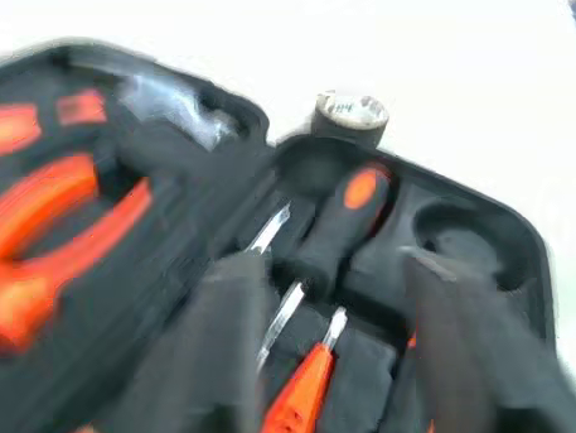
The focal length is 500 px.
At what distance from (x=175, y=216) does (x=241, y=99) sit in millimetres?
86

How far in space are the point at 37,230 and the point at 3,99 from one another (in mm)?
76

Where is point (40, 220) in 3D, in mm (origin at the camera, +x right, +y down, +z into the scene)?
(-82, 1, 165)

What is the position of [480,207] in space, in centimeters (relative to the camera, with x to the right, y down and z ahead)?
(8.8, -0.4, 22.6)

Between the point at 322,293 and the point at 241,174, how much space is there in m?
0.059

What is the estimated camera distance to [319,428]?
142 mm

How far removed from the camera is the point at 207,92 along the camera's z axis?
23.9cm

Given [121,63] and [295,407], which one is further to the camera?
[121,63]

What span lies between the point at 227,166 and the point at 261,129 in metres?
0.032

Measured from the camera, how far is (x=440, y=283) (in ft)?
0.261

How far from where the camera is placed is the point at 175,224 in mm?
173

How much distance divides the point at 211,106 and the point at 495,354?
0.198 metres

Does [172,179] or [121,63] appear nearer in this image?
[172,179]

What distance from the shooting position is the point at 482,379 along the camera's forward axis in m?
0.062

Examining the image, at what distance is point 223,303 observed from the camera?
7.4cm

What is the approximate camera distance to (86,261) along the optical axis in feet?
0.492

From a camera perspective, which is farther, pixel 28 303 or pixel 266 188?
pixel 266 188

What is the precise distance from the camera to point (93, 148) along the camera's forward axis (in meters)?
0.198

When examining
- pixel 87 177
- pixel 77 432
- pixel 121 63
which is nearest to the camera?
pixel 77 432

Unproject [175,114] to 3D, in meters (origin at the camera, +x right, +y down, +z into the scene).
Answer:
(-0.050, -0.046, 0.227)

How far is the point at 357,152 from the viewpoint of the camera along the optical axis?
0.235 meters

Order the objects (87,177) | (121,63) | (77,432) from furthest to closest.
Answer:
(121,63), (87,177), (77,432)

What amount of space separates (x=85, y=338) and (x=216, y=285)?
0.073 metres
